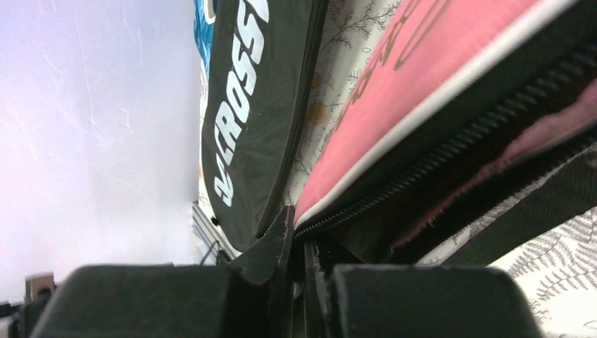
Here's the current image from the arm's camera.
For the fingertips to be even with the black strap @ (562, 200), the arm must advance 0.025 metres.
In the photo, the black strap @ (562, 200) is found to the right of the gripper.
